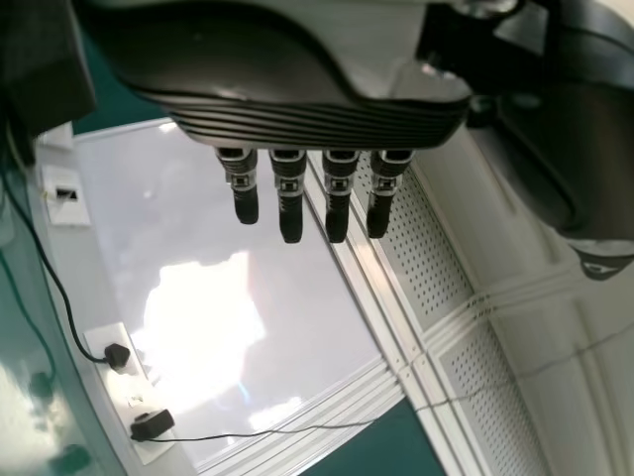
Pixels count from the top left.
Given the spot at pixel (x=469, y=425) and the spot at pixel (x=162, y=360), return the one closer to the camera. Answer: The spot at pixel (x=162, y=360)
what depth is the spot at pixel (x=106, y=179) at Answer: 50.9 cm
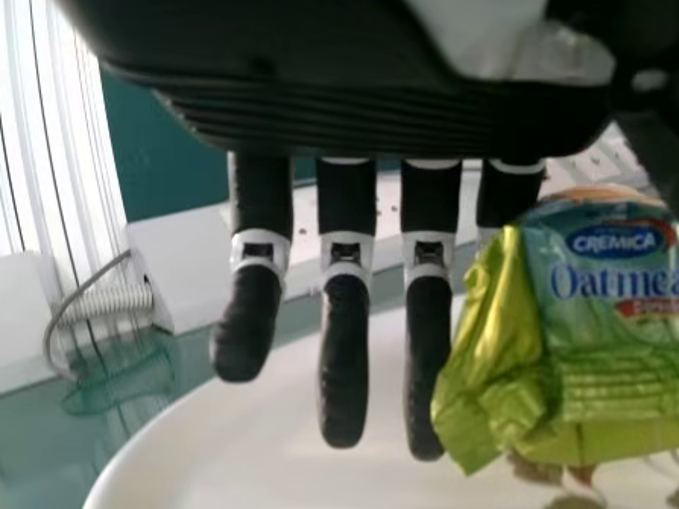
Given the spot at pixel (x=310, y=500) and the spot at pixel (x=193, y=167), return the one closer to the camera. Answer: The spot at pixel (x=310, y=500)
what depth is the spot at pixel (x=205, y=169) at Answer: 47.1 cm
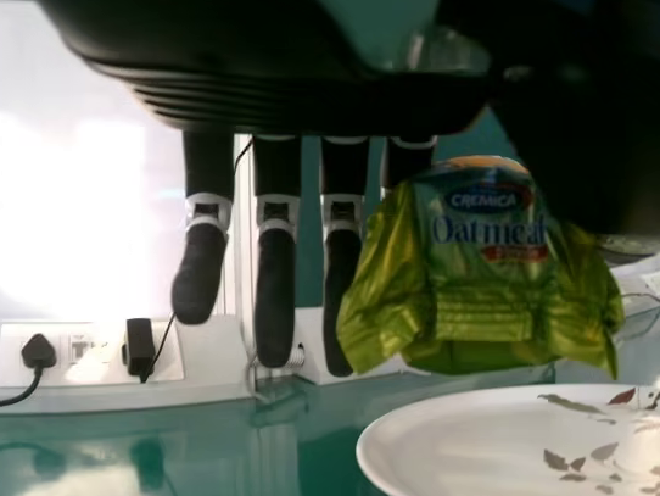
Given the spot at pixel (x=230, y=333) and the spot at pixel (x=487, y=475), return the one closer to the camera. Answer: The spot at pixel (x=487, y=475)
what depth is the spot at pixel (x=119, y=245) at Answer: 48.4 cm
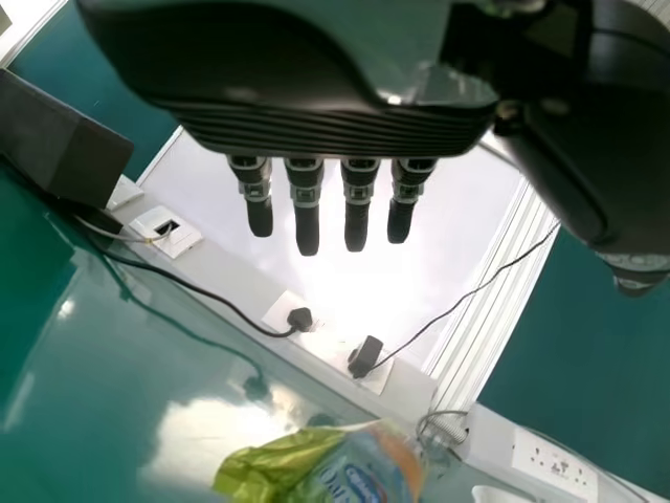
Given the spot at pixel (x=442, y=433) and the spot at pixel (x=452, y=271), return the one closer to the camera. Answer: The spot at pixel (x=442, y=433)
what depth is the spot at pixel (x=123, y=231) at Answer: 47.0 cm
